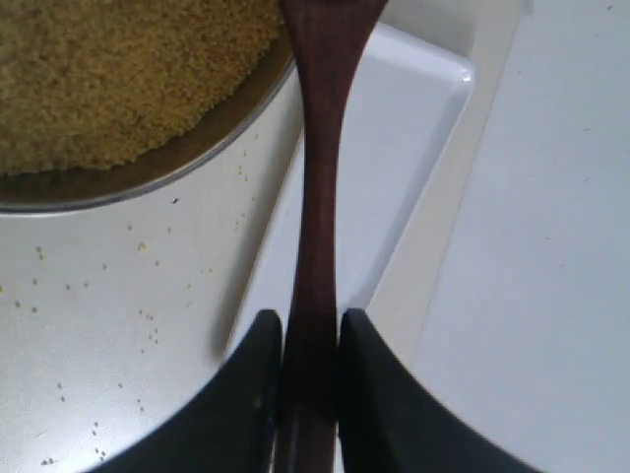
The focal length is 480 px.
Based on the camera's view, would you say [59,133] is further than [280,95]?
No

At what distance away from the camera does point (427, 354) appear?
0.75m

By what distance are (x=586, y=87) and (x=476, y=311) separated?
31.8cm

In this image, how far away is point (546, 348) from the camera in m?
0.57

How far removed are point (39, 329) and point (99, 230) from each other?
0.168 ft

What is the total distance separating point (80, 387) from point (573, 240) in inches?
17.45

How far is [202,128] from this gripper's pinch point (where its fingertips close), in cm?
7.2

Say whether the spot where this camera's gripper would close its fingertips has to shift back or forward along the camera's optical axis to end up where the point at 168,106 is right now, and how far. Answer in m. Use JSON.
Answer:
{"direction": "forward", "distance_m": 0.021}

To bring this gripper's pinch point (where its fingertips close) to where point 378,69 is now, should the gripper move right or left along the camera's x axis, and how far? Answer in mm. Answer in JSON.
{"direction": "right", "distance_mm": 41}

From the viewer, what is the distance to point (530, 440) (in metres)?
0.66

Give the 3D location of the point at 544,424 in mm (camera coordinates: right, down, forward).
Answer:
(297, 267, 628)

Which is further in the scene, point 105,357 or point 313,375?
point 105,357

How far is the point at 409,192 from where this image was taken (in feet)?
1.40

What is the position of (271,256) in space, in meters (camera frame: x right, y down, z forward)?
(-0.027, 0.026, 0.310)

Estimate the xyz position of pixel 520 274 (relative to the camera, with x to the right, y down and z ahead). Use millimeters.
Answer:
(232, 66, 547)

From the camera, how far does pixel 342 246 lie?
388 millimetres

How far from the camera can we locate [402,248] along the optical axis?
0.50 metres

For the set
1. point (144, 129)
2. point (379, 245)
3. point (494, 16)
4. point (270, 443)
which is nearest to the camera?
point (270, 443)

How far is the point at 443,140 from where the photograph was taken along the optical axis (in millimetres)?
412

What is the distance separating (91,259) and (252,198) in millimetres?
92

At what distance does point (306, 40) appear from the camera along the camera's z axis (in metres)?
0.10

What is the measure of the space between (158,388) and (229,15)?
0.24 m

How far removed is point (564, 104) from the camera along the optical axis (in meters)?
0.43

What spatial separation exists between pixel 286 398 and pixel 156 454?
0.04m

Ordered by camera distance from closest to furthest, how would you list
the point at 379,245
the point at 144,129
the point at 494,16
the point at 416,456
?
the point at 416,456 < the point at 144,129 < the point at 494,16 < the point at 379,245

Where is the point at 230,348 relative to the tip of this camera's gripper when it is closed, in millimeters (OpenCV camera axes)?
(-54, 57, 206)

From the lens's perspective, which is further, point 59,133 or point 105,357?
point 105,357
